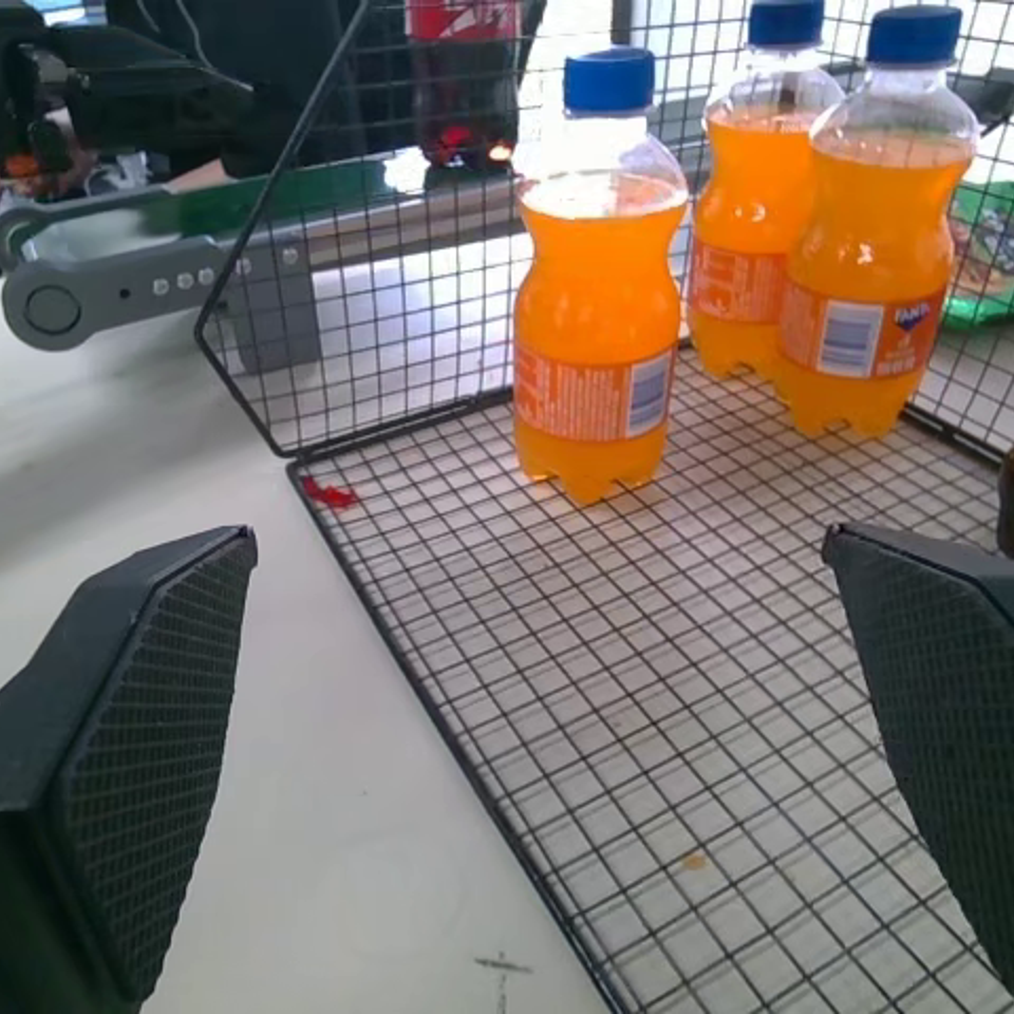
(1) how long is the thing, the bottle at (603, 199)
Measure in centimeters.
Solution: Around 15.9 centimeters.
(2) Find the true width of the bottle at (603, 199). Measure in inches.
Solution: Around 2.0 inches.
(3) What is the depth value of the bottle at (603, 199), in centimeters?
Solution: Around 27.5 centimeters.
